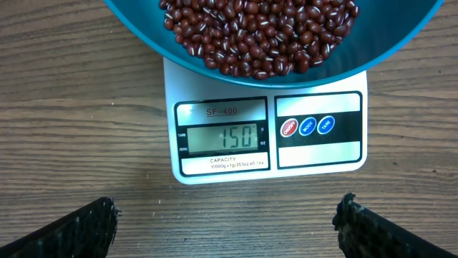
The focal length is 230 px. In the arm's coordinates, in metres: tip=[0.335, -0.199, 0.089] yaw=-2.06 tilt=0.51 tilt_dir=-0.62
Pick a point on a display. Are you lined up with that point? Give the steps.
Display: pixel (234, 137)
Spot straight below the gripper: (220, 179)
Offset right in the image ≈ 0.010 m
Offset up in the image ≈ 0.032 m
Image right, in the arm's axes = (cos(yaw), sin(yaw)) = (cos(-2.06), sin(-2.06)) = (-0.470, -0.883)
Image up, in the arm's axes = (-sin(yaw), cos(yaw)) = (0.883, -0.470)
Move = offset right × image right + offset up × image up = 0.010 × (-0.470, -0.883) + 0.032 × (0.883, -0.470) = (0.024, -0.024) m
Goal = tip + move = (0.335, -0.199) + (0.024, -0.024) = (0.359, -0.223) m
Distance to move = √(0.024² + (-0.024)²) = 0.034 m
Lined up (within 0.02 m)? 0.034 ≥ 0.02, so no
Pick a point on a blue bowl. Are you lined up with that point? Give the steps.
Blue bowl: pixel (391, 20)
Spot straight below the gripper: (220, 179)
Offset right in the image ≈ 0.080 m
Offset up in the image ≈ 0.089 m
Image right, in the arm's axes = (cos(yaw), sin(yaw)) = (cos(-2.06), sin(-2.06)) = (-0.470, -0.883)
Image up, in the arm's axes = (-sin(yaw), cos(yaw)) = (0.883, -0.470)
Move = offset right × image right + offset up × image up = 0.080 × (-0.470, -0.883) + 0.089 × (0.883, -0.470) = (0.041, -0.112) m
Goal = tip + move = (0.335, -0.199) + (0.041, -0.112) = (0.376, -0.311) m
Distance to move = √(0.041² + (-0.112)²) = 0.119 m
Lined up (within 0.02 m)? 0.119 ≥ 0.02, so no
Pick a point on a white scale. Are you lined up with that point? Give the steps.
White scale: pixel (250, 132)
Spot straight below the gripper: (220, 179)
Offset right in the image ≈ 0.022 m
Offset up in the image ≈ 0.035 m
Image right, in the arm's axes = (cos(yaw), sin(yaw)) = (cos(-2.06), sin(-2.06)) = (-0.470, -0.883)
Image up, in the arm's axes = (-sin(yaw), cos(yaw)) = (0.883, -0.470)
Move = offset right × image right + offset up × image up = 0.022 × (-0.470, -0.883) + 0.035 × (0.883, -0.470) = (0.021, -0.036) m
Goal = tip + move = (0.335, -0.199) + (0.021, -0.036) = (0.356, -0.235) m
Distance to move = √(0.021² + (-0.036)²) = 0.042 m
Lined up (within 0.02 m)? 0.042 ≥ 0.02, so no
